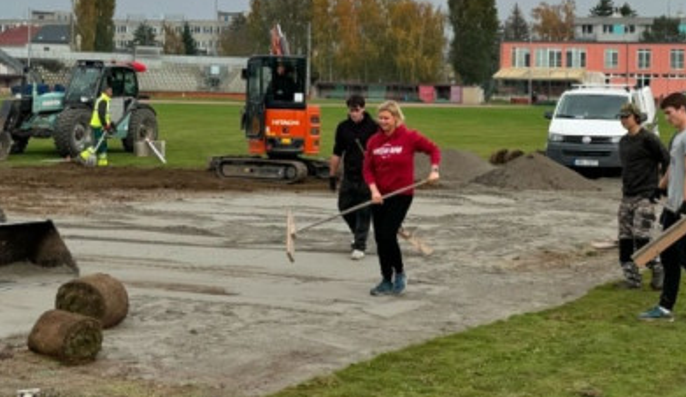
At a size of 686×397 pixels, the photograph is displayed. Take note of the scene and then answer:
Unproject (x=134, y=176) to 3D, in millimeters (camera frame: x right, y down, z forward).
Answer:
(-3989, -421, 24329)

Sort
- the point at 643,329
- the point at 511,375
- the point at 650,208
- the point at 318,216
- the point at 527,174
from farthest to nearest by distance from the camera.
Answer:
the point at 527,174, the point at 318,216, the point at 650,208, the point at 643,329, the point at 511,375

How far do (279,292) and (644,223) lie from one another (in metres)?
3.50

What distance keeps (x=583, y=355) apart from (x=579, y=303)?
2.33 meters

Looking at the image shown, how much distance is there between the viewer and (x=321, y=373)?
847 cm

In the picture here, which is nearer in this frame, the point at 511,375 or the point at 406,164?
the point at 511,375

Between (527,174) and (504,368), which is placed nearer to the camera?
(504,368)

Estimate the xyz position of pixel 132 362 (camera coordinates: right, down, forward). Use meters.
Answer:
(-1.44, 1.12, 8.75)

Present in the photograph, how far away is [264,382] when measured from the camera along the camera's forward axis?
8194 millimetres

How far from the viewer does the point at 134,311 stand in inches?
417

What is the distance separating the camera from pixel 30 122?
29811 mm

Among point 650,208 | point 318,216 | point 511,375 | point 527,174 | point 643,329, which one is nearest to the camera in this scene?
point 511,375

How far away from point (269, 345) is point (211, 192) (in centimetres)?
1311

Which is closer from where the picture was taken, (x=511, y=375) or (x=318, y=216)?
(x=511, y=375)

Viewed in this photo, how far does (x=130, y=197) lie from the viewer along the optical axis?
2080 centimetres

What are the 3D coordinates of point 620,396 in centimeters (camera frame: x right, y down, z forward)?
(173, 123, 800)

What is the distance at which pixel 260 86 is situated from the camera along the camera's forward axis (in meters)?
25.5

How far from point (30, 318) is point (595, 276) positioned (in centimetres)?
589

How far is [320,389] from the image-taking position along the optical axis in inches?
315

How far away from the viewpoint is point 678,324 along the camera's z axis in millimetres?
10416

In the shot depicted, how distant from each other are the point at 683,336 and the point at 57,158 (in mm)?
21412

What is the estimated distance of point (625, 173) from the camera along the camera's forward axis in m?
12.0

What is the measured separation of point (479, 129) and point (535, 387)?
136 ft
